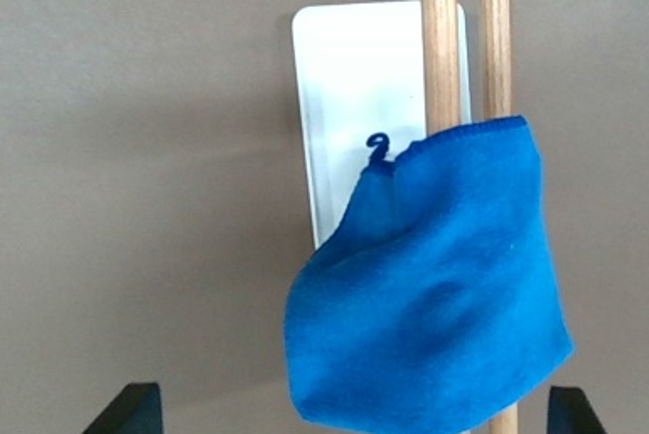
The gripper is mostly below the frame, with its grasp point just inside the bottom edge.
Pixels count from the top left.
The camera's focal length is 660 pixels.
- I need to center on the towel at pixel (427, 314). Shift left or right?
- Right.
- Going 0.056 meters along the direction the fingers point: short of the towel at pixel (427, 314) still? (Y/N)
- Y.
